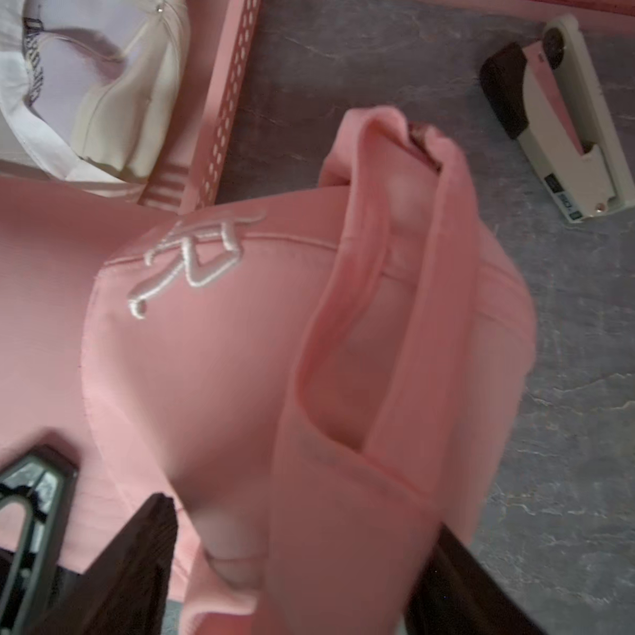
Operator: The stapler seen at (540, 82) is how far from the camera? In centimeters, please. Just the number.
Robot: 28.1
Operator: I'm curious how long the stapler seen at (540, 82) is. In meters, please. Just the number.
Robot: 0.137
